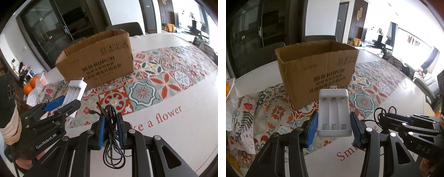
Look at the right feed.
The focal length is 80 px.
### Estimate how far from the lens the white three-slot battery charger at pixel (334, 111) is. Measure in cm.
12.2 centimetres

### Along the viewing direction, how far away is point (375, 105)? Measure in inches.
11.1 inches

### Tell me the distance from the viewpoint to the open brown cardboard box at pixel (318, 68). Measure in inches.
7.2 inches

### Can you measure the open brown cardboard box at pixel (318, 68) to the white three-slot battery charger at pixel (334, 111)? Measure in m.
0.109 metres

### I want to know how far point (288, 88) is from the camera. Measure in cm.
16.3 centimetres

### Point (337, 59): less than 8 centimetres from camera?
no

